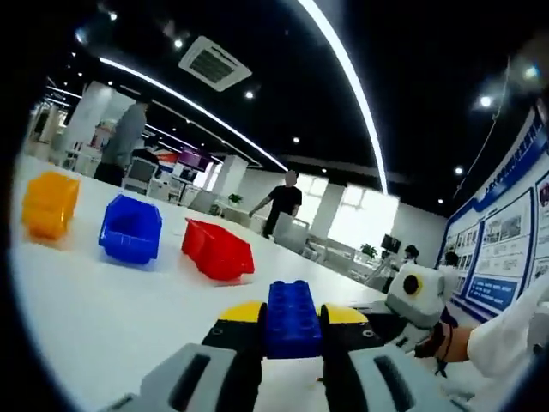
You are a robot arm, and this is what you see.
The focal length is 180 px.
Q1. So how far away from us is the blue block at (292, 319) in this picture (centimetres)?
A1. 9.4

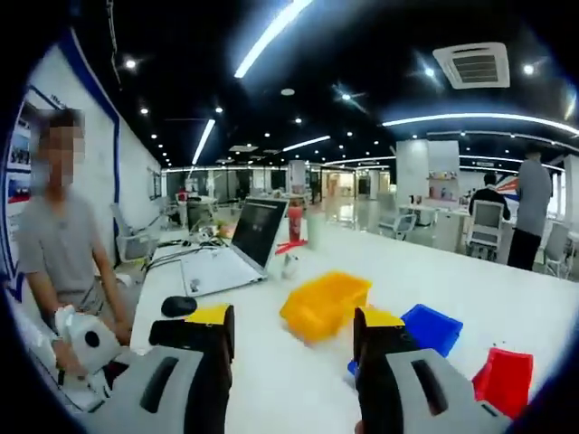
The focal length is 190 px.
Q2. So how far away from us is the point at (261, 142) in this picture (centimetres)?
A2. 483.3

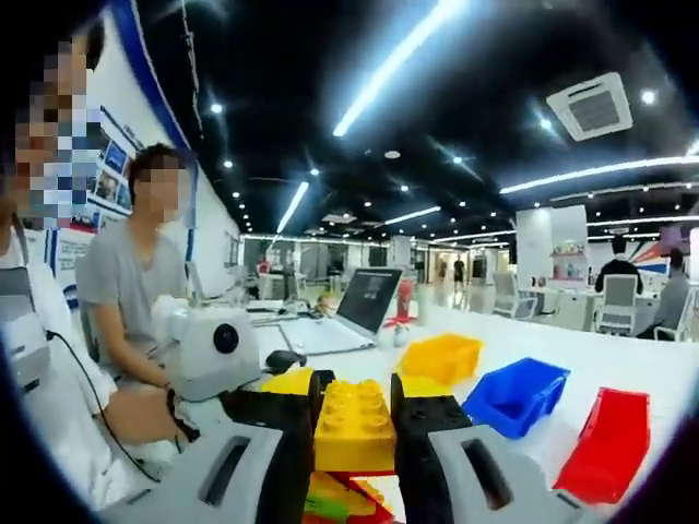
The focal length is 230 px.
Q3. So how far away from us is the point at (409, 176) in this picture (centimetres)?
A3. 374.4

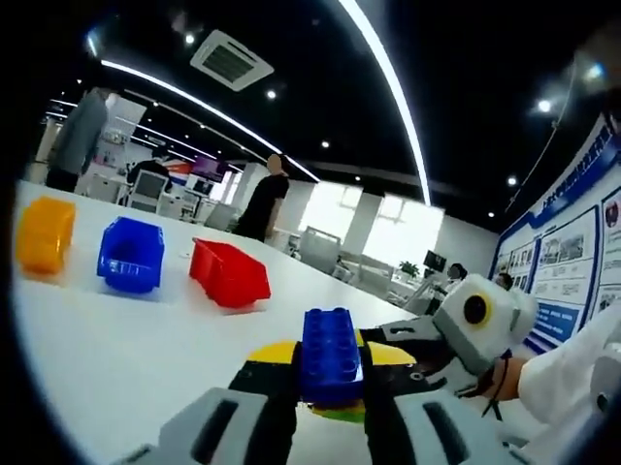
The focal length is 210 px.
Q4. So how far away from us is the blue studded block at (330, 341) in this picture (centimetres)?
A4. 11.1

